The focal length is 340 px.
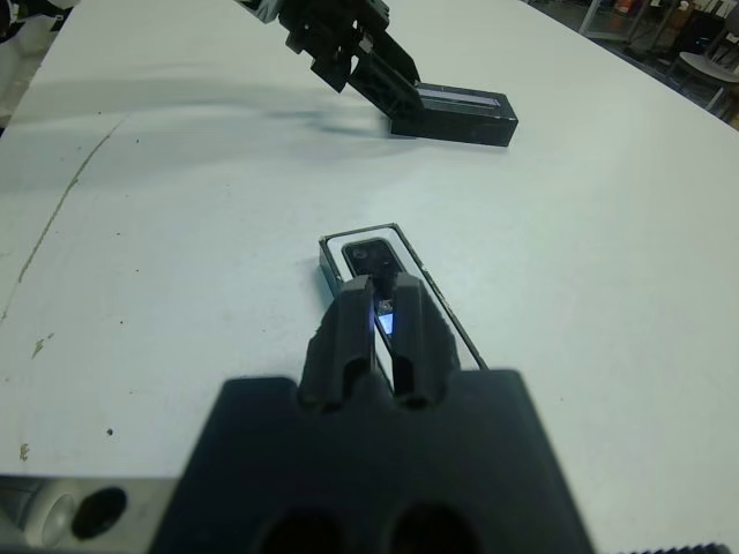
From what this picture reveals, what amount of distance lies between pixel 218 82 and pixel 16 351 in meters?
0.295

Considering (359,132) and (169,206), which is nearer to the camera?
(169,206)

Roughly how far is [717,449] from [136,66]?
1.756 feet

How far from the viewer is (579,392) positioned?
0.587 ft

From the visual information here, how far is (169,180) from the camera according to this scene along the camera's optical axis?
0.771 ft

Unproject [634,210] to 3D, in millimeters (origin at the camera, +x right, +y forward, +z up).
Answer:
(216, 291, 73)

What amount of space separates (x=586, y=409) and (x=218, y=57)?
18.17 inches

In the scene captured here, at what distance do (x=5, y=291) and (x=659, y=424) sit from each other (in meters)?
0.341

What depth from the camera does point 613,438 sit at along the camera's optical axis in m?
0.166

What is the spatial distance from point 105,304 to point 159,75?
272mm

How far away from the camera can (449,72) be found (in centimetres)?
43.3

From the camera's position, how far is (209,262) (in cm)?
19.7

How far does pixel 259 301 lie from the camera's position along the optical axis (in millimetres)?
186

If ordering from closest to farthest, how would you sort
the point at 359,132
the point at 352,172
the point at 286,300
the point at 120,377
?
1. the point at 120,377
2. the point at 286,300
3. the point at 352,172
4. the point at 359,132

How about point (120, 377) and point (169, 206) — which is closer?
point (120, 377)

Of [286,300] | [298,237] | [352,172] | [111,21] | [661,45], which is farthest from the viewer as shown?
[661,45]

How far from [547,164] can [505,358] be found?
0.226 m

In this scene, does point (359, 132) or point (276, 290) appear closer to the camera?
point (276, 290)

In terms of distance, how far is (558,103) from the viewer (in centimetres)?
41.7

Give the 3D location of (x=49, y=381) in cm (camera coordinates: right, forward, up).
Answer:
(-14.5, 14.6, -3.7)

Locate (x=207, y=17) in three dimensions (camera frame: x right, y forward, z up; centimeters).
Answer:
(-22.3, 43.1, 35.7)

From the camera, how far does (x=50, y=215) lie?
0.201m

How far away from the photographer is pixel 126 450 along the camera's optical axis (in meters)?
0.135
